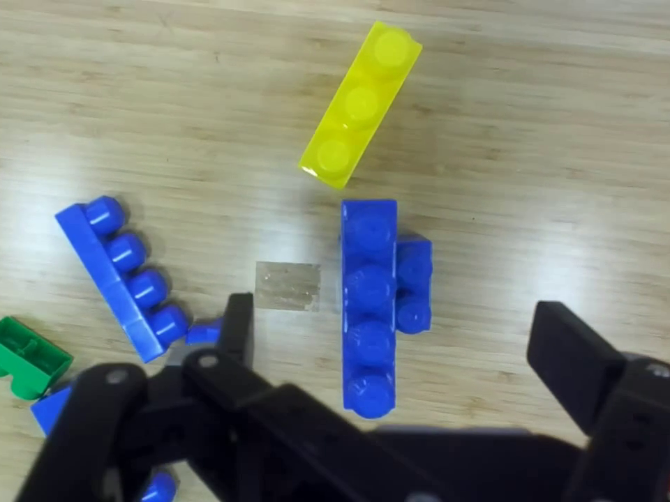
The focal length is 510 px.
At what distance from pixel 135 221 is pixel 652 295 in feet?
1.299

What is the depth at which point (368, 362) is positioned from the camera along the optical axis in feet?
0.947

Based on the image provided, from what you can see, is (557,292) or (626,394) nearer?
(626,394)

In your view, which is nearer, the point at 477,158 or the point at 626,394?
the point at 626,394

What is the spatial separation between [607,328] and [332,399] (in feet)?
0.713

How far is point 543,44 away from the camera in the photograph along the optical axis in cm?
37.0

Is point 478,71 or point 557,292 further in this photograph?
point 557,292

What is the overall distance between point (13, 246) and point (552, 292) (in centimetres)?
42.0

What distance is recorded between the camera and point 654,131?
1.241 feet

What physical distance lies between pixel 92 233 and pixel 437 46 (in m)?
0.281

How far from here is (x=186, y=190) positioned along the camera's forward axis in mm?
386

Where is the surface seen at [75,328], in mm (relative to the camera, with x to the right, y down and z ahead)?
(-211, 63, 403)

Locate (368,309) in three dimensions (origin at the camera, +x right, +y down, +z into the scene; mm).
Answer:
(19, 33, 289)

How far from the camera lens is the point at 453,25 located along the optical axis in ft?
1.209

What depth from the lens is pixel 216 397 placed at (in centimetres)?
10.1

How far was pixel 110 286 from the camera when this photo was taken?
36.4 cm

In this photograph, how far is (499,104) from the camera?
375 millimetres

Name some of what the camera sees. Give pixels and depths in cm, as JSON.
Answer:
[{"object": "long blue block", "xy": [370, 307], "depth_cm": 28.7}, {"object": "bottom blue block", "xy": [415, 279], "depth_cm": 32.7}]
